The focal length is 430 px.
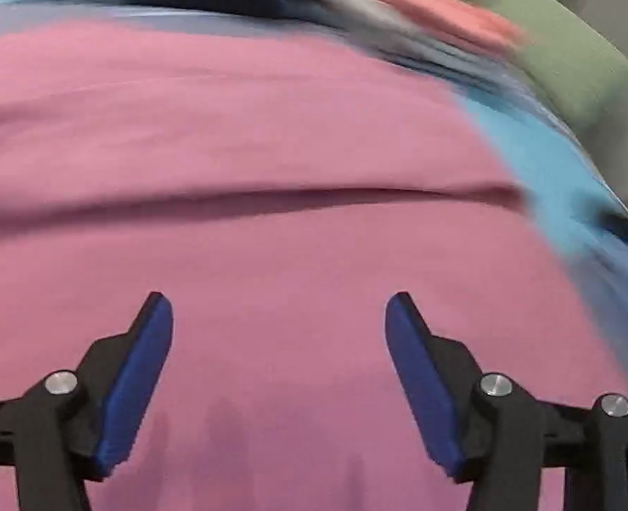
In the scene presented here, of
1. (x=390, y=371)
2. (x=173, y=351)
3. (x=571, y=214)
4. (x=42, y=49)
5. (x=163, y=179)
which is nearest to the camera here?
(x=173, y=351)

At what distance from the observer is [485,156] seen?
1.171ft

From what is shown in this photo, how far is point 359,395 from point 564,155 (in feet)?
1.64

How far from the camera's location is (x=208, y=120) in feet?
0.85

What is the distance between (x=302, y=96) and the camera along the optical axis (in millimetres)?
314

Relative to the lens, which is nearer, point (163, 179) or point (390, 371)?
point (390, 371)

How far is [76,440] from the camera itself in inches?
2.43

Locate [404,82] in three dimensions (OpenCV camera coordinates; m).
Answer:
(0.092, -0.167, 0.399)

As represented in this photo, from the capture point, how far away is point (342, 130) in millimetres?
303

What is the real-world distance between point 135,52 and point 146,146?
116 millimetres

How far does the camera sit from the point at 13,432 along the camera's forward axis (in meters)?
0.06

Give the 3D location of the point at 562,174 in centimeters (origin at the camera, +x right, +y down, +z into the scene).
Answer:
(29.8, -8.4, 45.2)

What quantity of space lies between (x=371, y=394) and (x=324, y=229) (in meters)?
0.09

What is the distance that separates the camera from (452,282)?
0.807 ft

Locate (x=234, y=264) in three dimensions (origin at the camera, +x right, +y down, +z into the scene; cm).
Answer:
(-3.7, 0.4, 20.1)

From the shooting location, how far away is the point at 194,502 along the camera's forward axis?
0.430ft

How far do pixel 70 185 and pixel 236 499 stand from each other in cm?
16.3

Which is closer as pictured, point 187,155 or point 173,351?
point 173,351

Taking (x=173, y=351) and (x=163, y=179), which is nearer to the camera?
(x=173, y=351)

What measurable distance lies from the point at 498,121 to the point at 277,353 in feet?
1.34

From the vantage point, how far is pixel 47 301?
0.15 m

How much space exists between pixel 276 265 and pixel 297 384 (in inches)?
2.40

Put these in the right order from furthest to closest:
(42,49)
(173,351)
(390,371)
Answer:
(42,49)
(390,371)
(173,351)
